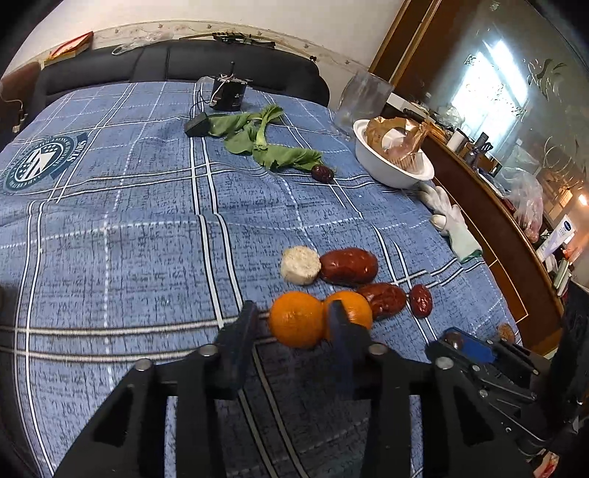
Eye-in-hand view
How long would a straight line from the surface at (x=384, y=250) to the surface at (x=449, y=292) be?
Approximately 11.1cm.
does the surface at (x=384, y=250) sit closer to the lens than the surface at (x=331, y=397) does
No.
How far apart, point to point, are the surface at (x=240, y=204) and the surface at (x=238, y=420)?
Approximately 15.6cm.
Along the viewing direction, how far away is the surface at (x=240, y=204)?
Approximately 18.2cm.
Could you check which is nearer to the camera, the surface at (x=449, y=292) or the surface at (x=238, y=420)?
The surface at (x=238, y=420).
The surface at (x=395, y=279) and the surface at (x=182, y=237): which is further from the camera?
The surface at (x=395, y=279).
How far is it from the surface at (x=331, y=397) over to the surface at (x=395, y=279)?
Approximately 12.6cm.
